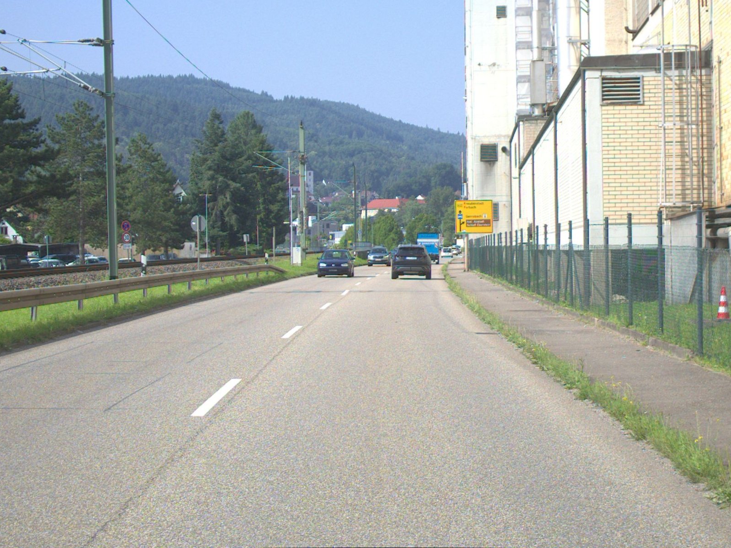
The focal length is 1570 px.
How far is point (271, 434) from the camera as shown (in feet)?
42.6

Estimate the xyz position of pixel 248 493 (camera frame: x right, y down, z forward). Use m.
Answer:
(-0.74, 1.37, 9.85)

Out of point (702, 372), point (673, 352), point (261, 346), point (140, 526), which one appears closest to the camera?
point (140, 526)

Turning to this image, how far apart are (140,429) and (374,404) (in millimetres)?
2968

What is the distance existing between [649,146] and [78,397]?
61.4 feet

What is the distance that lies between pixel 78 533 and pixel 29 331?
53.4ft

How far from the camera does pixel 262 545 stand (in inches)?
323

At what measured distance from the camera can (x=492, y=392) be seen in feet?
56.1

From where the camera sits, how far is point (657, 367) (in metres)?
19.1

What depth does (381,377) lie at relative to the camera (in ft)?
61.3

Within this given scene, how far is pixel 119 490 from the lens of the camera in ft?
32.7

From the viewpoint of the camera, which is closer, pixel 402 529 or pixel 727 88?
pixel 402 529

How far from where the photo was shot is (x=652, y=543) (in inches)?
331

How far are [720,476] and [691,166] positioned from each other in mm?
22667

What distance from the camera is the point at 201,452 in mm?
11833

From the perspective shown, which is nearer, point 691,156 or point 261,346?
point 261,346

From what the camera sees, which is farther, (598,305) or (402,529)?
(598,305)

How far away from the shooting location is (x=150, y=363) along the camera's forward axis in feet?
68.1

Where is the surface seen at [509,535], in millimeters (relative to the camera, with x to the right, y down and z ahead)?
(789, 1421, 8552)

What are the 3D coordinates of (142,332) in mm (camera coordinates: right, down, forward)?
(-3975, 1040, 27998)

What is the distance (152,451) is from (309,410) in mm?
3139

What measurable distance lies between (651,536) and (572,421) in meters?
5.75

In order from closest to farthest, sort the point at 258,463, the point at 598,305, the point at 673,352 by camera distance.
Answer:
the point at 258,463 → the point at 673,352 → the point at 598,305
